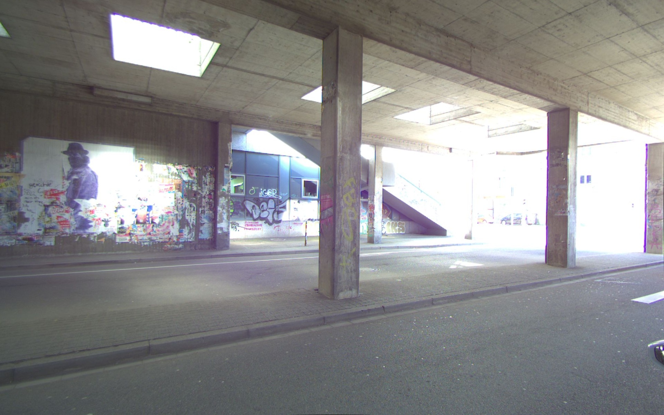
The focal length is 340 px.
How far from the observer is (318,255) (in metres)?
5.54

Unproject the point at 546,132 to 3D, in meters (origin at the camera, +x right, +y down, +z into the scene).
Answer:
(5.79, -2.03, 9.32)

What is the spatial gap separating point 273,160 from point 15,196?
32.3 feet

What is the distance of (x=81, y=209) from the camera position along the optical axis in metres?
10.3

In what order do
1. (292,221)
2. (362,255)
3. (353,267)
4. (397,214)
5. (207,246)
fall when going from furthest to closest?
(397,214), (292,221), (207,246), (362,255), (353,267)

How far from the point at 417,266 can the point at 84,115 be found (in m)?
10.7

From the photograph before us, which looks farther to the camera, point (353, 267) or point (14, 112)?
point (14, 112)

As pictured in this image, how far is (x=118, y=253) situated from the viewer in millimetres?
10324

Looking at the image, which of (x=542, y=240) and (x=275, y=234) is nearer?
(x=542, y=240)

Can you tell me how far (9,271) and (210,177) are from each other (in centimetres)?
590

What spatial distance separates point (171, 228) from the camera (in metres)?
11.6

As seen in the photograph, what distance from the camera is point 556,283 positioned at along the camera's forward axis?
7.07 meters

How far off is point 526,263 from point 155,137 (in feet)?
38.9

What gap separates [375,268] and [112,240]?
833 centimetres

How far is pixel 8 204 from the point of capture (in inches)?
372

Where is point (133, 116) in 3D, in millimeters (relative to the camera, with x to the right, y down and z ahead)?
(-6502, -2913, 11010)

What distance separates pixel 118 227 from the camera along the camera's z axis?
35.5 feet

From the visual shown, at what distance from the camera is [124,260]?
9.80 m

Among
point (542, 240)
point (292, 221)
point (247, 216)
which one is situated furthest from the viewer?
point (292, 221)

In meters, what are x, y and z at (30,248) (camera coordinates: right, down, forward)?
(-8.68, 1.05, 9.74)

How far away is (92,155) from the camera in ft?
34.3

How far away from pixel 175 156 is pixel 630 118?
1518 centimetres

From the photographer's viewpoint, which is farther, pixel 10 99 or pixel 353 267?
pixel 10 99
